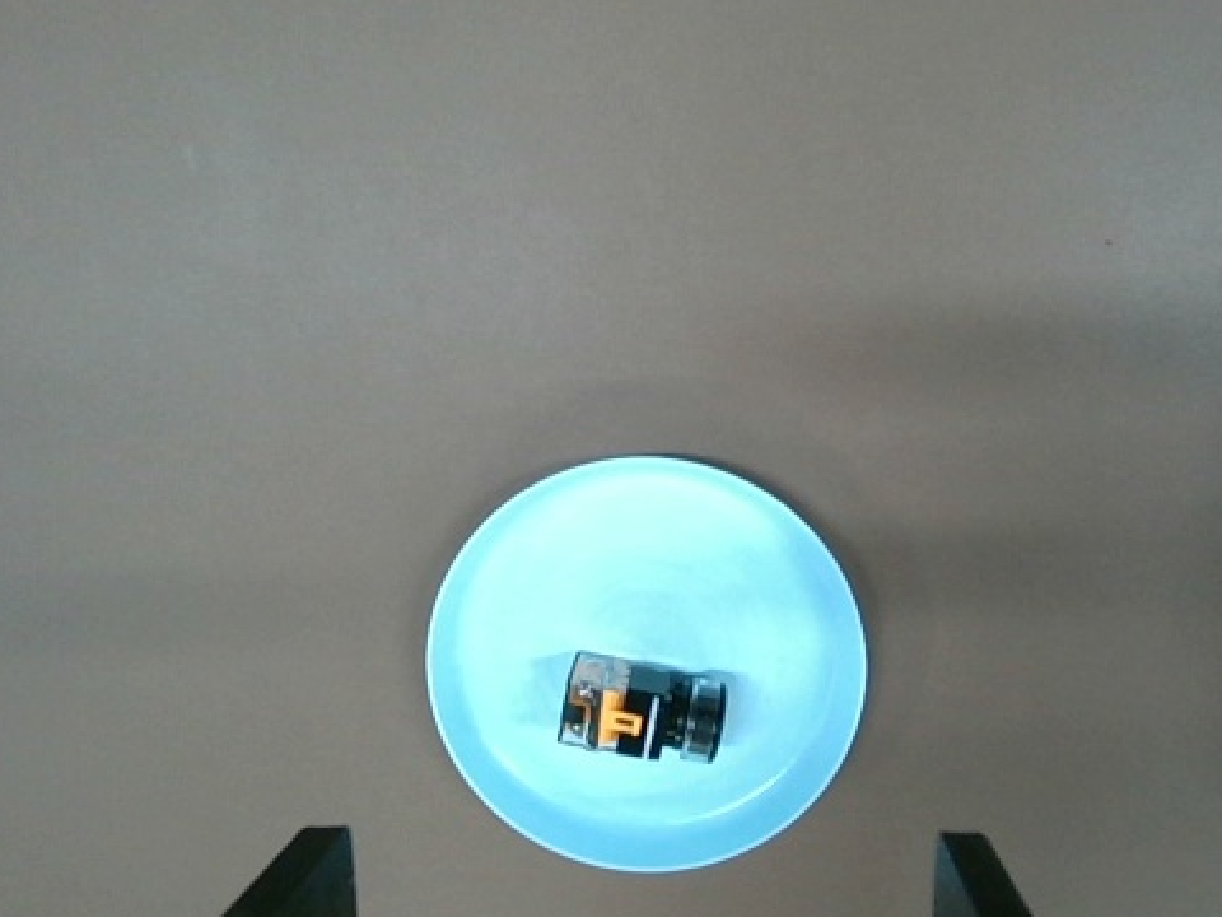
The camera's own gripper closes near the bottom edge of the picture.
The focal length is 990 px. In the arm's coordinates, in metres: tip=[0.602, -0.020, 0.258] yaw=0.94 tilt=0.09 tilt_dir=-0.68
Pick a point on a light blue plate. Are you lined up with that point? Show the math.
Light blue plate: at (673, 564)
Going straight down, the gripper lands at: (683, 551)
Error right in the image ≈ -0.004 m
Error up in the image ≈ -0.006 m
Image right, in the arm's axes = (cos(yaw), sin(yaw)) = (cos(0.94), sin(0.94)) = (0.590, 0.808)
Image up, in the arm's axes = (-sin(yaw), cos(yaw)) = (-0.808, 0.590)
Move = error right × image right + error up × image up = -0.004 × (0.590, 0.808) + (-0.006) × (-0.808, 0.590) = (0.002, -0.007) m
Target = tip + move = (0.602, -0.020) + (0.002, -0.007) = (0.604, -0.027) m
Distance to move = √(0.002² + (-0.007)²) = 0.007 m
Lined up (within 0.02 m)? 0.007 < 0.02, so yes
